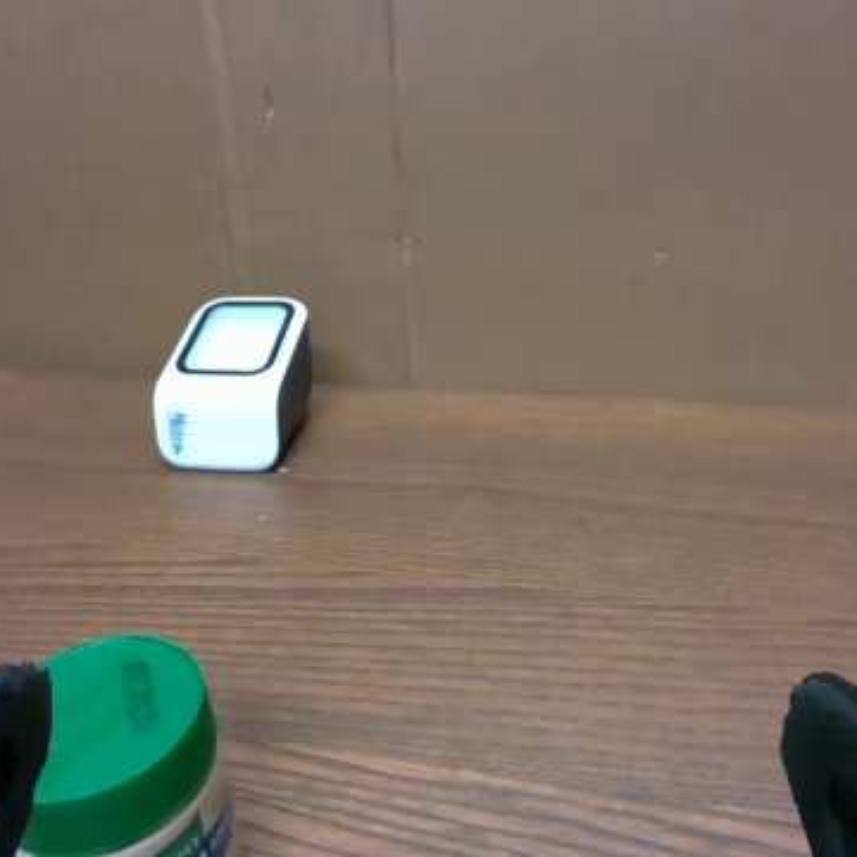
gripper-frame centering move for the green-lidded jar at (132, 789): Left: 3.1 inches, then down: 4.3 inches.
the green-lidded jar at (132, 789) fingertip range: 6.1 inches.
